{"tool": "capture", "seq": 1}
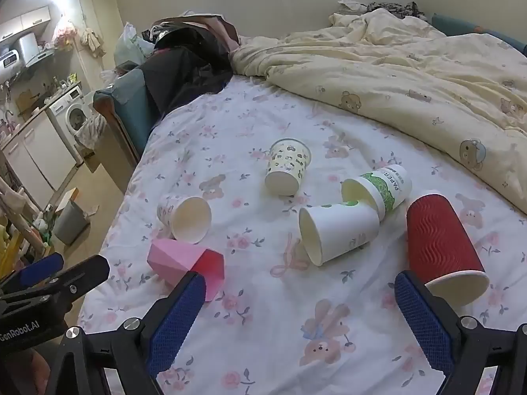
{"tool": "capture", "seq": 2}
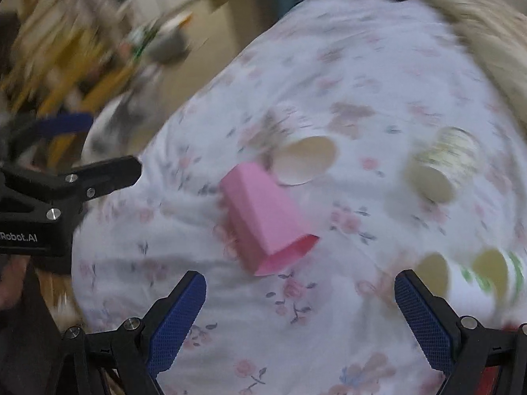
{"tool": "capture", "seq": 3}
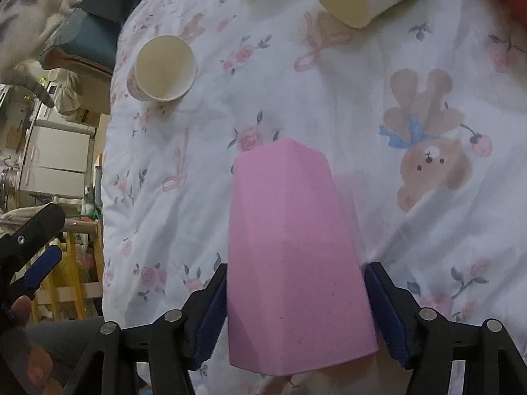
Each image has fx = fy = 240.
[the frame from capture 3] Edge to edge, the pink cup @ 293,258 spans 2.1 inches.
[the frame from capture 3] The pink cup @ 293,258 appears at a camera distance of 3.4 inches.
